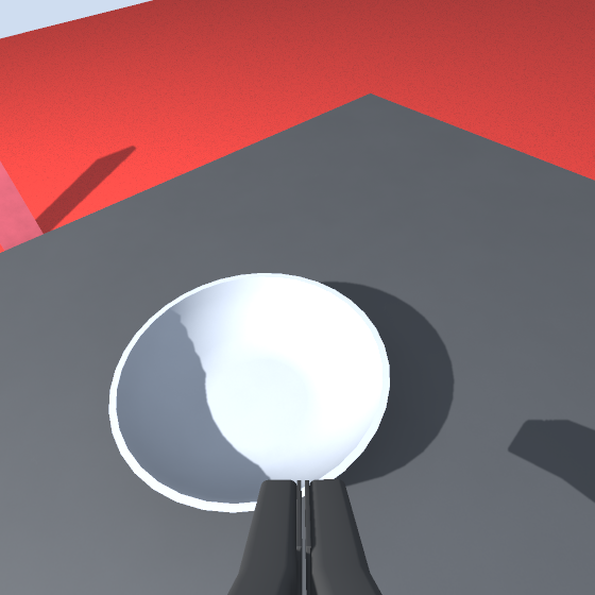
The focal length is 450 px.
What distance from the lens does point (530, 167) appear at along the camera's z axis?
1.158ft

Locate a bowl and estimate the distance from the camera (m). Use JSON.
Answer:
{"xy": [248, 390], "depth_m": 0.225}

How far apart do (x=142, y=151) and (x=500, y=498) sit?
2.249 meters

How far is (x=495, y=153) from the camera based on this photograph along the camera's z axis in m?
0.371

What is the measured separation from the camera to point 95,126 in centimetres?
235.6

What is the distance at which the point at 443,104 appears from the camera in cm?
226.9

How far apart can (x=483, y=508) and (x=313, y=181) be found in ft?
0.845

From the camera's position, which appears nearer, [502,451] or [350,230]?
[502,451]

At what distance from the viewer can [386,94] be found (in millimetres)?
2400

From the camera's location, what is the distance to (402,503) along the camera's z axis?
18.7cm

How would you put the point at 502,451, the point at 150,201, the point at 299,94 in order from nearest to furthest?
the point at 502,451, the point at 150,201, the point at 299,94

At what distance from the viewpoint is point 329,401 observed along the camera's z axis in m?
0.216

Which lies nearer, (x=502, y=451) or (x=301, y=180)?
(x=502, y=451)

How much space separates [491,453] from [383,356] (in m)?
0.063

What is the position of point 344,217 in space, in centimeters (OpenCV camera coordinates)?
(3.4, -5.7, 32.4)

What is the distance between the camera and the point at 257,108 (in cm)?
237.8

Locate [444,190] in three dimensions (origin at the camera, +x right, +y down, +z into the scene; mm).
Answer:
(110, -80, 339)

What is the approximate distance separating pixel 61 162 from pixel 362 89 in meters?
1.573
